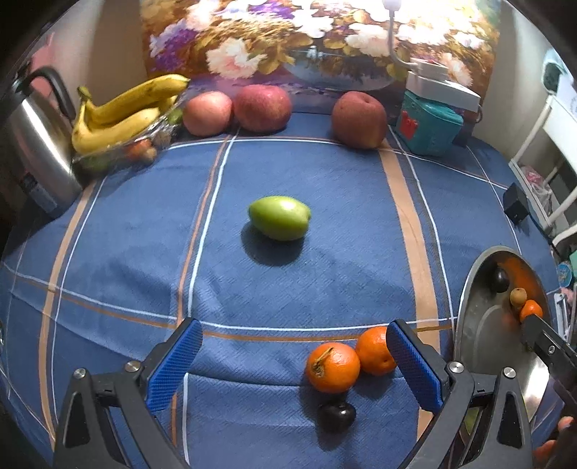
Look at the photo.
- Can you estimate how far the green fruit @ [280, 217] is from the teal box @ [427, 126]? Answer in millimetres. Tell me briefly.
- About 244 millimeters, straight-line.
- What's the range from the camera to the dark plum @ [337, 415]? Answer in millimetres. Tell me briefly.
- 115 millimeters, roughly.
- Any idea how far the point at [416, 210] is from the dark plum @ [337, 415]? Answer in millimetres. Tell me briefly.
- Estimated: 210 millimeters.
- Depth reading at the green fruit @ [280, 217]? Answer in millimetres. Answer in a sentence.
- I'd estimate 167 millimeters.
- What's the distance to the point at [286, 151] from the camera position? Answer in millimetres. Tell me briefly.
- 242 millimeters.
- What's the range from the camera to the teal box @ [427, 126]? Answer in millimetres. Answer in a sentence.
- I'd say 219 millimeters.
